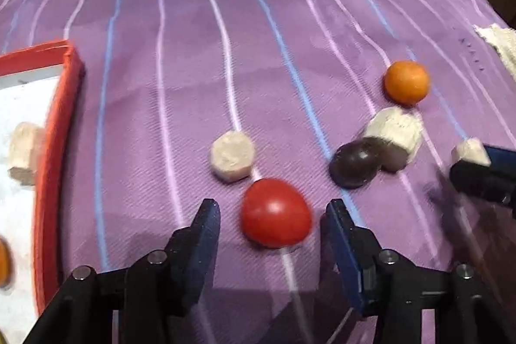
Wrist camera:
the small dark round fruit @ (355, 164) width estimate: 3 centimetres.
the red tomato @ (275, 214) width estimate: 3 centimetres.
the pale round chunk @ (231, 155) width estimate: 2 centimetres.
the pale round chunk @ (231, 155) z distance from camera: 12 centimetres.
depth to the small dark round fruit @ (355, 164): 13 centimetres.
